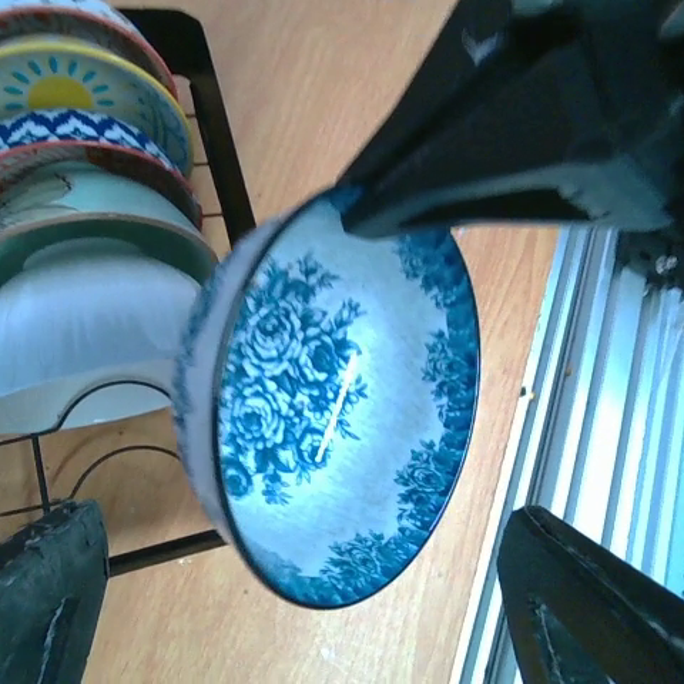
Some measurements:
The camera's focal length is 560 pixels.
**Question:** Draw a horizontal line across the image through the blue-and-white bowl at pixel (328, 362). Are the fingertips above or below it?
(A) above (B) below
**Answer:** B

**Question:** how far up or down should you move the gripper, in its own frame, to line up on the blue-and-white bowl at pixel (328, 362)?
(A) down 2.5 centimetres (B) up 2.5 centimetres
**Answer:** A

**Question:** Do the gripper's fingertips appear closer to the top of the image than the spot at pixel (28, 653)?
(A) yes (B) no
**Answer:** A

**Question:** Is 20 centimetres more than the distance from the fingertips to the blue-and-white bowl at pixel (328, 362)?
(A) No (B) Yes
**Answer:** B

